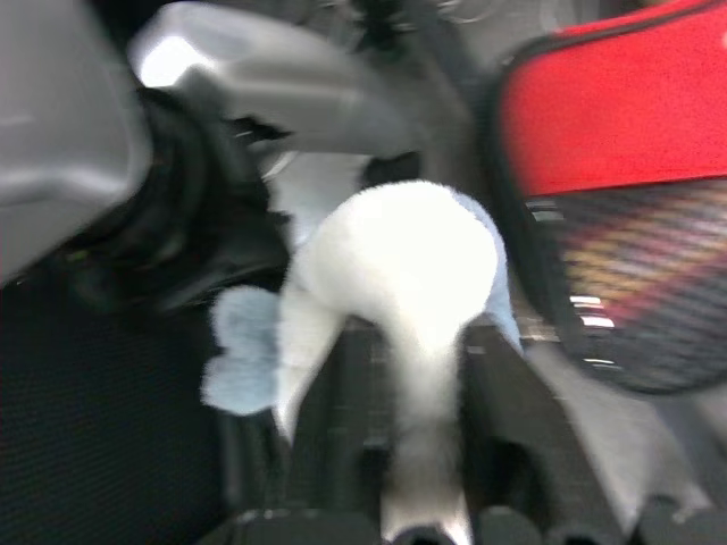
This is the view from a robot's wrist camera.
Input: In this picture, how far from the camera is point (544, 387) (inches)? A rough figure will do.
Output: 3
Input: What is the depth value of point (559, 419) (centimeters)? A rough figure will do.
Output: 7
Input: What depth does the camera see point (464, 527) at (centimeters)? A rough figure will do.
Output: 8
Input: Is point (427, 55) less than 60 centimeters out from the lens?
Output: no
